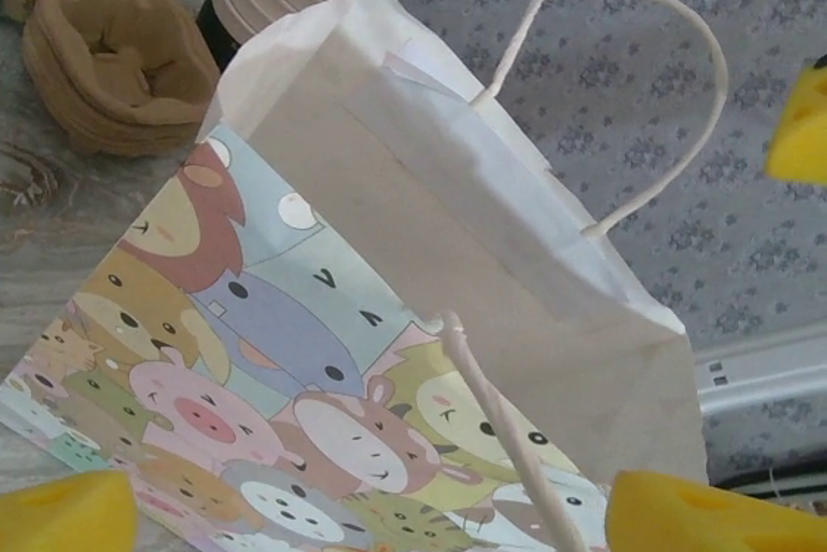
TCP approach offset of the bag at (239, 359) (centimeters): 8.3
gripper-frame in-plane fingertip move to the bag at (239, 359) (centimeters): left: 4.0, down: 2.6
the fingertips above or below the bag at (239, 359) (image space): below
